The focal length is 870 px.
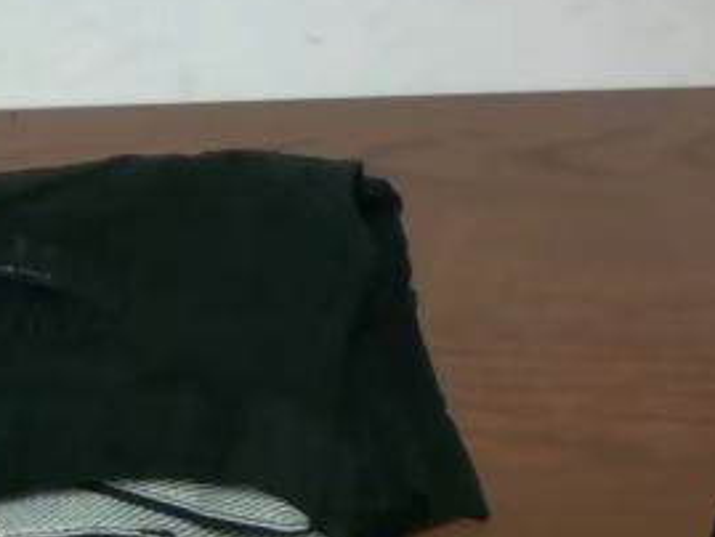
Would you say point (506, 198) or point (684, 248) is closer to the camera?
point (684, 248)

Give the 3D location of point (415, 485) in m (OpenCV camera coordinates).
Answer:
(0.019, 0.074, 0.300)

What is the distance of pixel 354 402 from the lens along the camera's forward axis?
298 millimetres

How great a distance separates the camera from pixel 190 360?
0.292m

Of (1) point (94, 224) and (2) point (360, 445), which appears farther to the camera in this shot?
(1) point (94, 224)

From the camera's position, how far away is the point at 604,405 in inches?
14.02

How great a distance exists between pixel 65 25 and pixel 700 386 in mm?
443

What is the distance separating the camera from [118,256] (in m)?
0.337

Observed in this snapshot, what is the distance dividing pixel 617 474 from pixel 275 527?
142mm

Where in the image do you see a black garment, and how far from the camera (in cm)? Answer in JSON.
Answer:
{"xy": [43, 349], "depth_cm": 28.8}

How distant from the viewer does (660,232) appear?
465 mm

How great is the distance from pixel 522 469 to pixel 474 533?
0.036 meters

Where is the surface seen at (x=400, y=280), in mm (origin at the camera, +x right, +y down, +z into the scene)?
(19, 5, 409)

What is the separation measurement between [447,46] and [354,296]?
1.018 feet

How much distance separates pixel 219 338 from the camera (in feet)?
0.992

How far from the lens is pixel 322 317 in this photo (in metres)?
0.321

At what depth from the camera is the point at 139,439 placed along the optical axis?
0.260m

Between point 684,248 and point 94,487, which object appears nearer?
point 94,487
